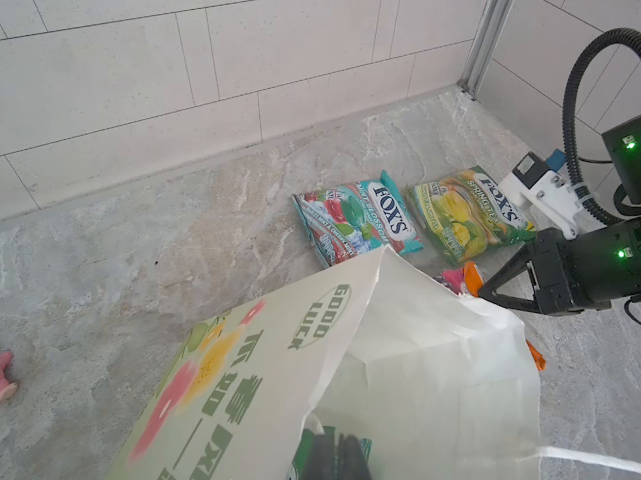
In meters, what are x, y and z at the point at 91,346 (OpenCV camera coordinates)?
(-0.243, 0.106, 0.424)

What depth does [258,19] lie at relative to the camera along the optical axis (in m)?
0.525

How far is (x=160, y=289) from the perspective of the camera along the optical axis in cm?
46.8

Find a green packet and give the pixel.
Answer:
(305, 447)

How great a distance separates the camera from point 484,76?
0.788 metres

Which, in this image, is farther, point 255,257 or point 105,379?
point 255,257

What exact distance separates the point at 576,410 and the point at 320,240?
0.329m

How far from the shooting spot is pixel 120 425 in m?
0.381

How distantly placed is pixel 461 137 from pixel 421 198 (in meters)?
0.208

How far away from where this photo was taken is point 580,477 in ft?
1.222

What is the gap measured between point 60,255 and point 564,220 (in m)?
0.566

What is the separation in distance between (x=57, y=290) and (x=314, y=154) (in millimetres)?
383

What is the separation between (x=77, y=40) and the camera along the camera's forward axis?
1.457 feet

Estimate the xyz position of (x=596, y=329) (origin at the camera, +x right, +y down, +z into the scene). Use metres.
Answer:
(0.336, 0.102, 0.464)

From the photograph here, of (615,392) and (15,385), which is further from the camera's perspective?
(615,392)

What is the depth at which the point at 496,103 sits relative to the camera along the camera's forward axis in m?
0.784

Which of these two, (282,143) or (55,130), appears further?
(282,143)

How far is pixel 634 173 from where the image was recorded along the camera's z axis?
279 mm
